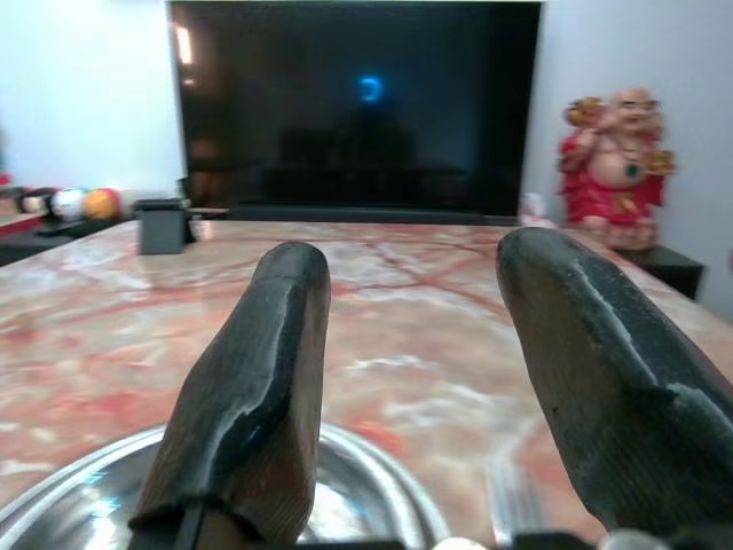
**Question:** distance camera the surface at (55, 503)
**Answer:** Around 18.1 cm

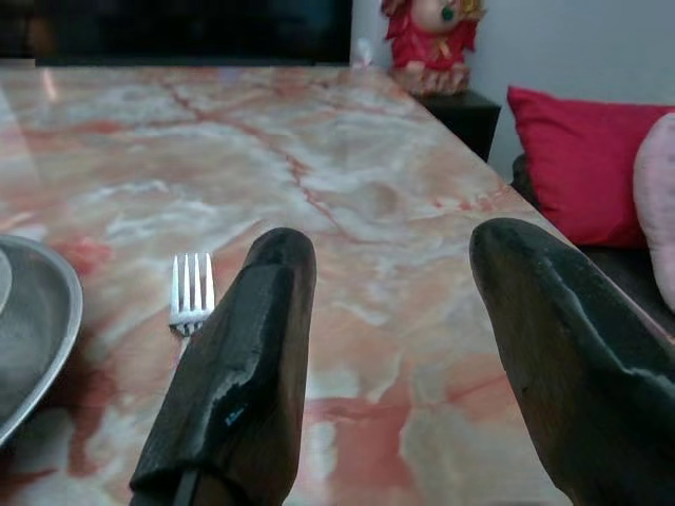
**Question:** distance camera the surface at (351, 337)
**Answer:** Around 22.7 cm

